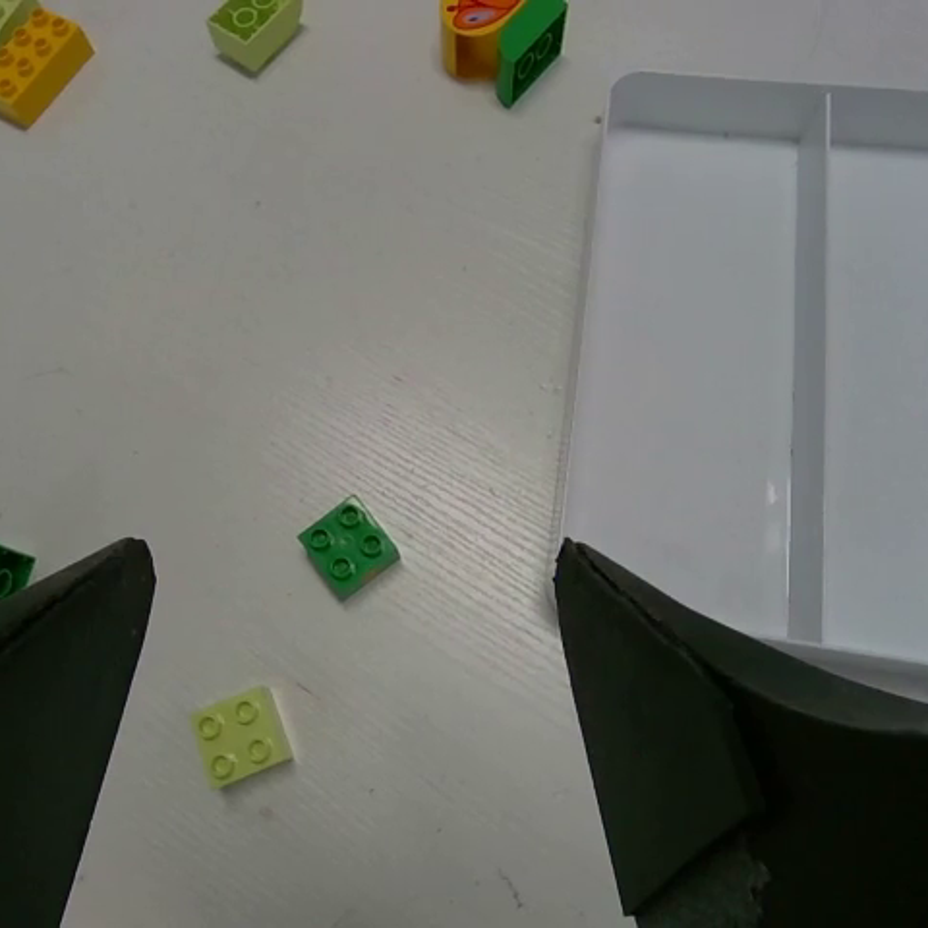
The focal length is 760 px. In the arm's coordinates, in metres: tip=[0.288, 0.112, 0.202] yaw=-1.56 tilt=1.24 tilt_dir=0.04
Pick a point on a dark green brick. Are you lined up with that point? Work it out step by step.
Dark green brick: at (532, 37)
Going straight down, the gripper lands at: (409, 663)
Gap right in the picture ≈ 0.068 m
Gap up in the picture ≈ 0.305 m
Picture right, in the arm's axes = (cos(yaw), sin(yaw)) = (cos(-1.56), sin(-1.56)) = (0.011, -1.000)
Picture up, in the arm's axes = (-sin(yaw), cos(yaw)) = (1.000, 0.011)
Move = gap right × picture right + gap up × picture up = 0.068 × (0.011, -1.000) + 0.305 × (1.000, 0.011) = (0.306, -0.065) m
Goal = tip + move = (0.288, 0.112) + (0.306, -0.065) = (0.594, 0.047) m
Length of the move = √(0.306² + (-0.065)²) = 0.313 m
Lined up (within 0.02 m)? 0.313 ≥ 0.02, so no
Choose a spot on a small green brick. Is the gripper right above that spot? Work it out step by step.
Small green brick: at (240, 735)
Going straight down, the gripper lands at: (409, 663)
Gap right in the picture ≈ -0.067 m
Gap up in the picture ≈ -0.030 m
Picture right, in the arm's axes = (cos(yaw), sin(yaw)) = (cos(-1.56), sin(-1.56)) = (0.011, -1.000)
Picture up, in the arm's axes = (-sin(yaw), cos(yaw)) = (1.000, 0.011)
Move = gap right × picture right + gap up × picture up = -0.067 × (0.011, -1.000) + (-0.030) × (1.000, 0.011) = (-0.031, 0.067) m
Goal = tip + move = (0.288, 0.112) + (-0.031, 0.067) = (0.257, 0.179) m
Length of the move = √((-0.031)² + 0.067²) = 0.074 m
Lined up (within 0.02 m)? 0.074 ≥ 0.02, so no
